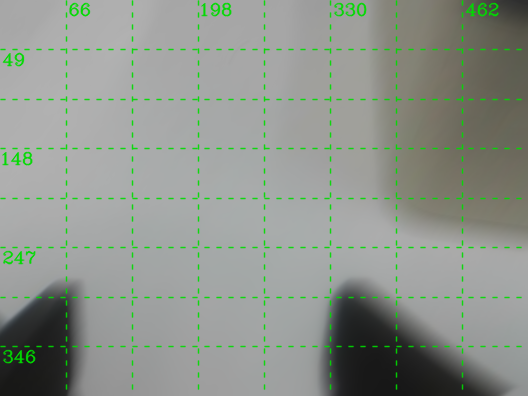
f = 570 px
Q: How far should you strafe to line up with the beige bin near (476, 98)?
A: Right 0.165 m
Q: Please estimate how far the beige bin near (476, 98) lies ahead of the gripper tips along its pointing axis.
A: 0.227 m
